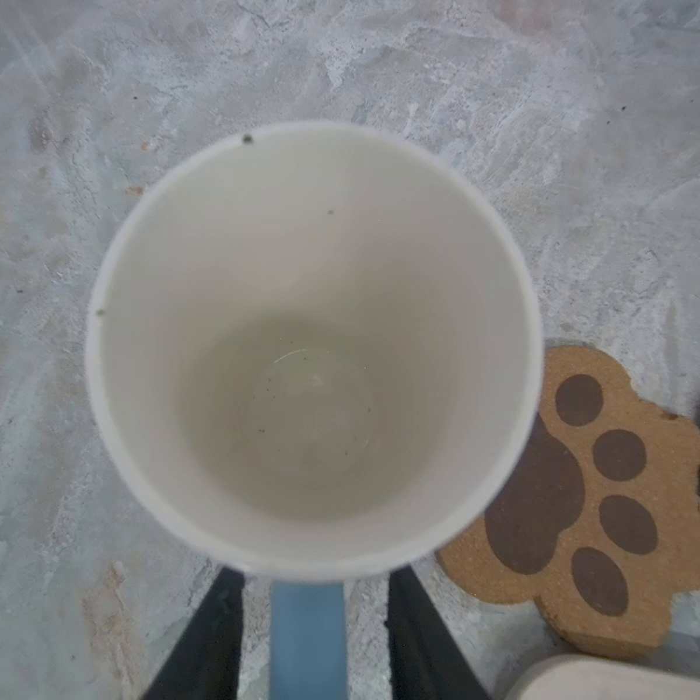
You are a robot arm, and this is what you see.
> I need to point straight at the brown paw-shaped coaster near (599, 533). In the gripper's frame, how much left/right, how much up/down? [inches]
The sideways and vertical offset from the gripper's axis to the brown paw-shaped coaster near (599, 533) is 5 in right and 2 in down.
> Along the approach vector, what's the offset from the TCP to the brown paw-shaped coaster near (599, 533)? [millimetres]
52 mm or so.
